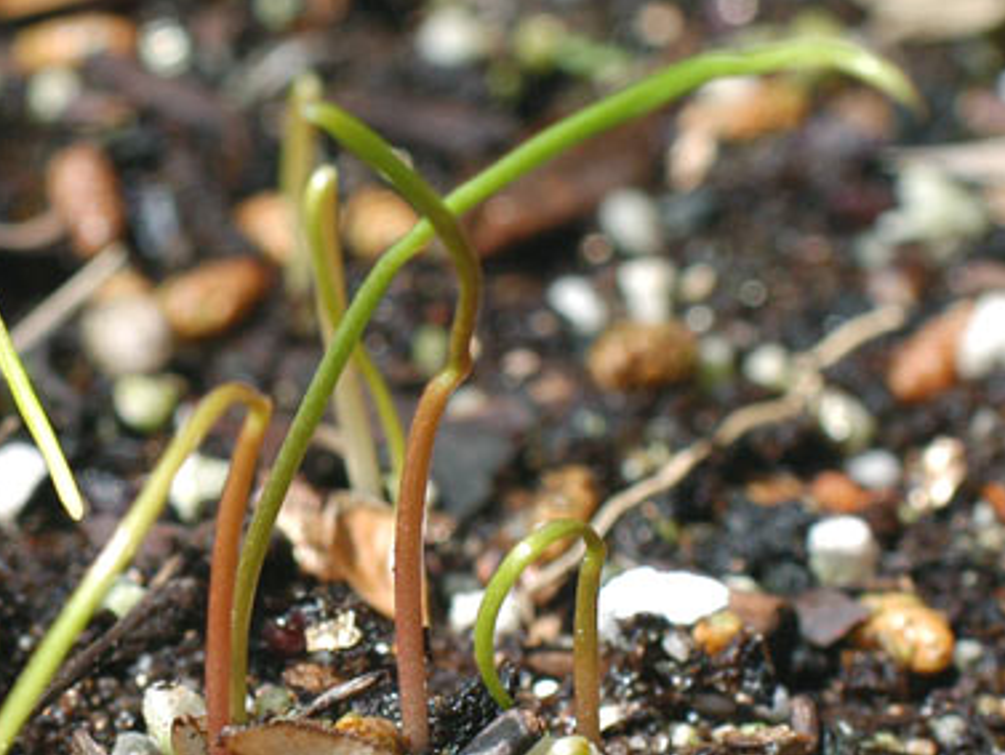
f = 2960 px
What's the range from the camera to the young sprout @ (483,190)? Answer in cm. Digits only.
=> 16.9
